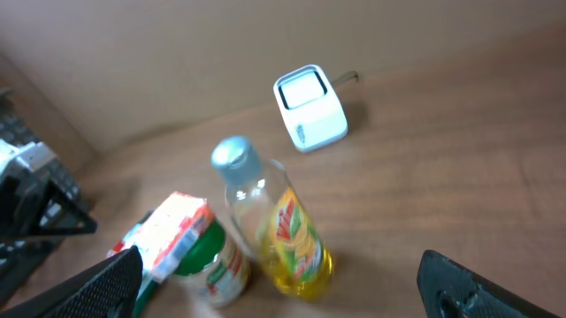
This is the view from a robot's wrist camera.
Q1. Gripper aimed at the bottle located at (270, 216), within 27mm?
Options: Yes | No
A1. No

Q2. In the direction the gripper is pointing, how far off is the white barcode scanner located at (311, 109)?
Options: 175mm | 718mm | 355mm
A2. 355mm

Q3. Relative to the gripper, where exactly is the green-lidded jar located at (213, 269): left/right, above/below, ahead/behind?
Options: left 63mm, up 136mm, forward 128mm | left 63mm, down 136mm, forward 128mm | right 63mm, down 136mm, forward 128mm | right 63mm, up 136mm, forward 128mm
A3. left 63mm, down 136mm, forward 128mm

Q4. Tell me if the tool tip is pointed at the white barcode scanner located at (311, 109) with no more than 30mm of miss.
Options: No | Yes
A4. No

Q5. Estimate the camera's range to the bottle located at (270, 216).
Options: 121mm | 214mm | 69mm | 39mm
A5. 214mm

